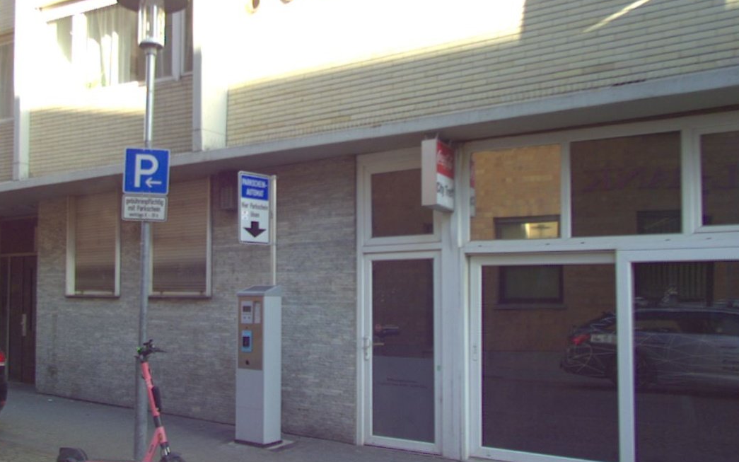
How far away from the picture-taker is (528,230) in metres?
7.00

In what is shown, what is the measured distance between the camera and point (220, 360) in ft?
27.8

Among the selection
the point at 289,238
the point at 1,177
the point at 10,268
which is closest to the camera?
the point at 289,238

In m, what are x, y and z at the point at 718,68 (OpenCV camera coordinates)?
(2.55, -1.16, 5.90)

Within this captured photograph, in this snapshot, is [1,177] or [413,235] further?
[1,177]

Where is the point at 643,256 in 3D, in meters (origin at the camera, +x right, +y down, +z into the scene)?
(2.28, 0.22, 6.50)

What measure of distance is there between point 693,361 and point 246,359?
7755 millimetres

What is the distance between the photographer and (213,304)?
8.61 meters

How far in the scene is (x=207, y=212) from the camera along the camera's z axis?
8.93m

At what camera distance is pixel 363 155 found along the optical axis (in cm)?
771

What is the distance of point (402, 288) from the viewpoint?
748 cm

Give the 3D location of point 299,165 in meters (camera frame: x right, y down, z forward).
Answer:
(-0.80, -0.72, 7.99)

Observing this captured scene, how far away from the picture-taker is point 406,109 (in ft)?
24.2

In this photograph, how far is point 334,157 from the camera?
779 cm

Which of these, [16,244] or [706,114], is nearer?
[706,114]

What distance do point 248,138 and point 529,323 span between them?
3663mm

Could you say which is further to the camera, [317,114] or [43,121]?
[43,121]

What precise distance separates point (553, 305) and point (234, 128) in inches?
160

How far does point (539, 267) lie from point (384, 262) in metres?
1.51

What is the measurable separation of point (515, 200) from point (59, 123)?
6508 mm

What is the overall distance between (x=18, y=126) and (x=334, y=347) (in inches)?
234

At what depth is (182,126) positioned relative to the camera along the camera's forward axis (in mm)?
8799

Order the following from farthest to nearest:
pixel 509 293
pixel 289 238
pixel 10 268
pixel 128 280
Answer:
pixel 10 268
pixel 128 280
pixel 289 238
pixel 509 293
